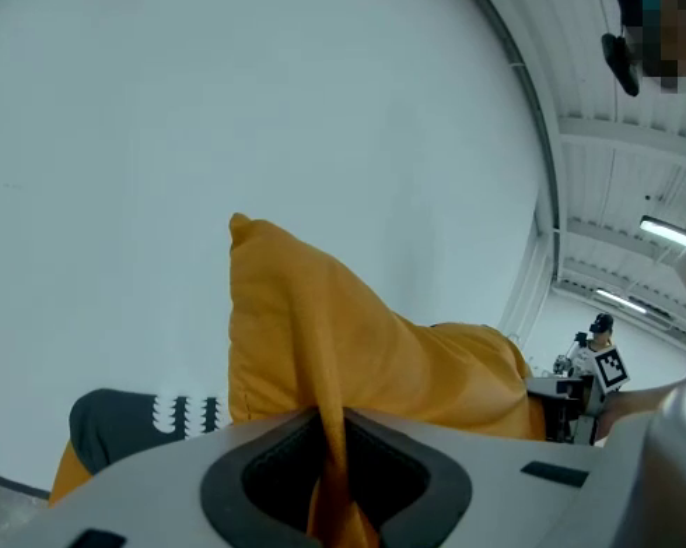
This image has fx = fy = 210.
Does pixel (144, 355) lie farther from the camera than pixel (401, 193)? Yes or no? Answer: no
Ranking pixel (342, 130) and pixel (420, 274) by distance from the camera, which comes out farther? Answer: pixel (420, 274)
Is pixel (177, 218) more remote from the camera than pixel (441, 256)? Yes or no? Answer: no
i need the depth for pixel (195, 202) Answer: around 307 mm
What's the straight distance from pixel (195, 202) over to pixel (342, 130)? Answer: around 322 mm
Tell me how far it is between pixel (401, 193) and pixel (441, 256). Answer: around 269 mm
